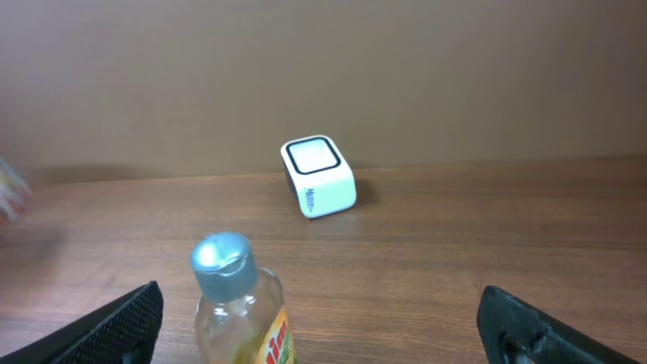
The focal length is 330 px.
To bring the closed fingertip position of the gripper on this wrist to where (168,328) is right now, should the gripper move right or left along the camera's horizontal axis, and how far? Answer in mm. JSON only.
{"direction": "left", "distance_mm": 157}

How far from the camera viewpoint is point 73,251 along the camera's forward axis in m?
0.501

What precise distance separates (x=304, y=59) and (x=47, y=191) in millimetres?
686

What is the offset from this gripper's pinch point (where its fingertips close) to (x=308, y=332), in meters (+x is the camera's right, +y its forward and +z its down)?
(-0.011, 0.216, 0.109)

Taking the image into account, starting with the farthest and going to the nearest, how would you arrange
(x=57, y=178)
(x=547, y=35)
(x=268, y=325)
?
(x=57, y=178) → (x=547, y=35) → (x=268, y=325)

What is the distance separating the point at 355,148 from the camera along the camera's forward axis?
2.035 feet

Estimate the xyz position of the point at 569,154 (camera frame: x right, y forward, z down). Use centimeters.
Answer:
(42.7, 55.5, -4.6)

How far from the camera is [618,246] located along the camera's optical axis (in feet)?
1.177

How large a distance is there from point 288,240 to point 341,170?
13.0 cm

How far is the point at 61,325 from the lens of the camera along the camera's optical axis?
1.190 ft

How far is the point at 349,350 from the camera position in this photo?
28.9cm

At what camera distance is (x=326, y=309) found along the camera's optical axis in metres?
0.334

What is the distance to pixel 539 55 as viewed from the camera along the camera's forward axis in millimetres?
494

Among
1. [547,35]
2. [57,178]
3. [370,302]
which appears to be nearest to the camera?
[370,302]

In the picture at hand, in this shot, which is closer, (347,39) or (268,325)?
(268,325)

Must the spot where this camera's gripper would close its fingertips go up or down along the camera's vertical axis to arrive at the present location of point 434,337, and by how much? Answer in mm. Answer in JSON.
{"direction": "down", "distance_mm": 104}

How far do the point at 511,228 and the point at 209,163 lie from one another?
22.11 inches

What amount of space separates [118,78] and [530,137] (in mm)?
769

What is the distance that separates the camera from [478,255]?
37.6 cm

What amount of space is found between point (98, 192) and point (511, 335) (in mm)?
823

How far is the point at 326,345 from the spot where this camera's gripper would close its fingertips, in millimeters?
232

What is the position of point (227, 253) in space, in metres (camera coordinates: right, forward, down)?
(-0.047, 0.166, 0.037)

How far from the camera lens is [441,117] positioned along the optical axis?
0.565 m

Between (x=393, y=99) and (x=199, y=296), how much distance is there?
42.6cm

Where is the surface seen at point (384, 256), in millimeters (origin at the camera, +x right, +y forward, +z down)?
(78, 396, 91)

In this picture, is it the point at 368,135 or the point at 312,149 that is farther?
the point at 368,135
